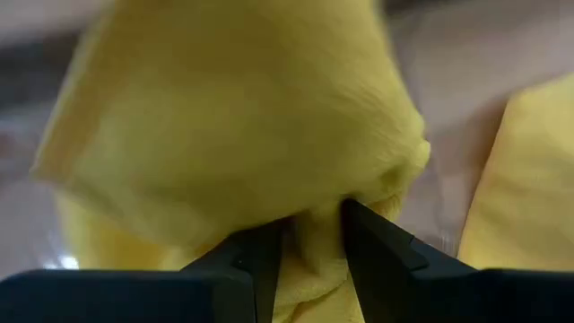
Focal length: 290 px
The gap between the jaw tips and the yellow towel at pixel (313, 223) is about 15 mm.
